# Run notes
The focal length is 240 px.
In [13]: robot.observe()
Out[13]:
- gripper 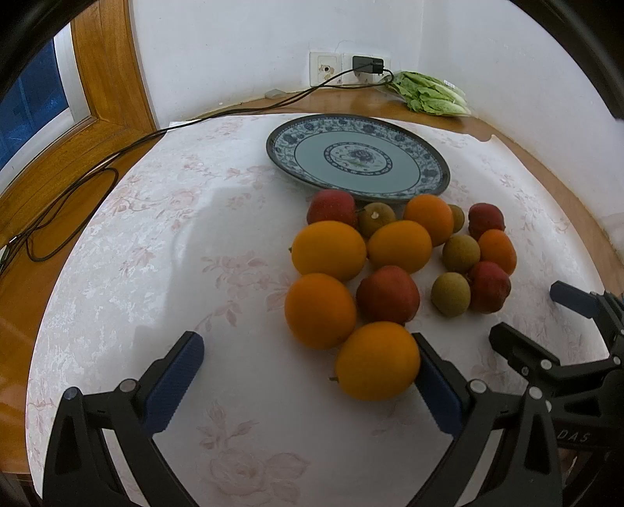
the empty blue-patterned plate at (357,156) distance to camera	21.1cm
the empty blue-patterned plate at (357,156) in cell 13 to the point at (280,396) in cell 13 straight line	21.1cm
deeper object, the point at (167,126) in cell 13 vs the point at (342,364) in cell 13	the point at (167,126) in cell 13
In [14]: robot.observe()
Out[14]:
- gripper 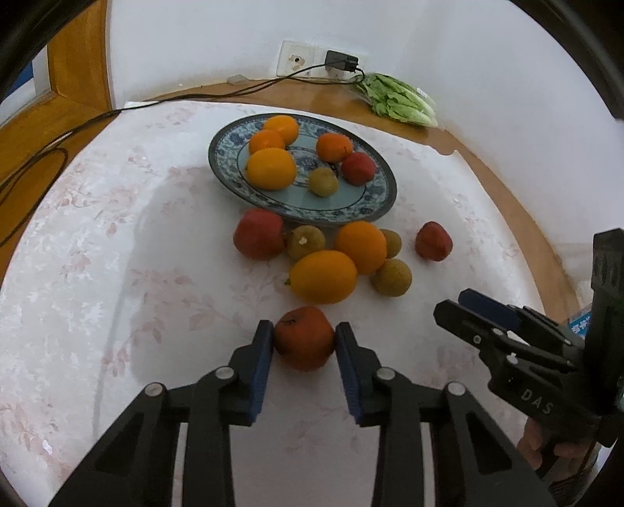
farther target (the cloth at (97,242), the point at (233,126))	the point at (233,126)
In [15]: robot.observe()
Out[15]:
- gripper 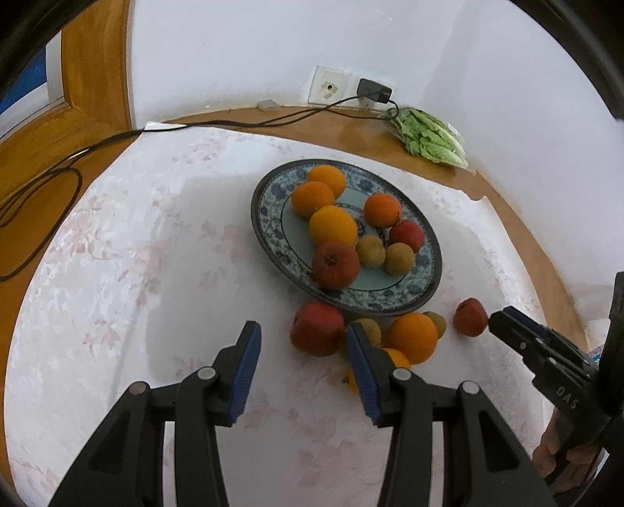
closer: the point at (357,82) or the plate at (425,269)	the plate at (425,269)
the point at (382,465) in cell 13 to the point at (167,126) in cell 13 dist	50.1cm
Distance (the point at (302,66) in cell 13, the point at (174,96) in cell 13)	26.7cm
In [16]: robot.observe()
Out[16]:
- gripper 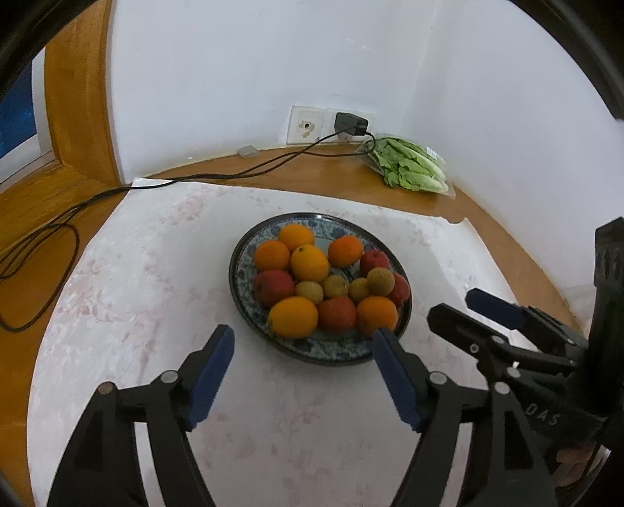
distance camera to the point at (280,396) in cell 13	9.8cm
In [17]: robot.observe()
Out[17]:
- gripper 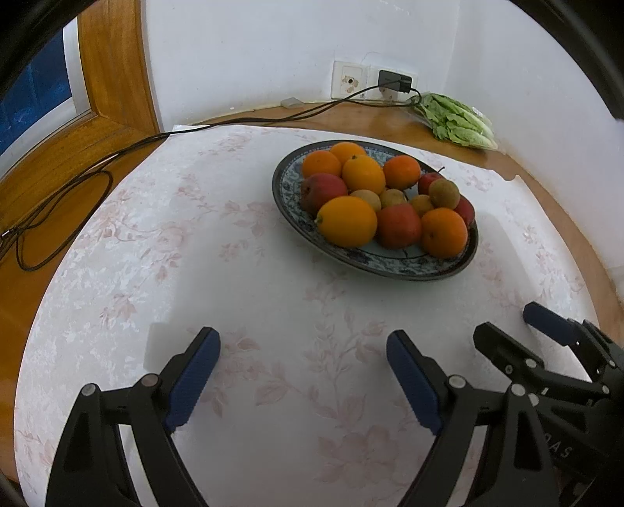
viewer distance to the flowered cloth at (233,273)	14.3cm
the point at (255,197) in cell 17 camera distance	18.8cm
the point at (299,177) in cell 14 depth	19.9cm
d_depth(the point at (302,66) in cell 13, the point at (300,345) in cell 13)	25.9cm
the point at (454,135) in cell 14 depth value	50.3cm
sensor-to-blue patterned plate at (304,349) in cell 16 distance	17.3cm
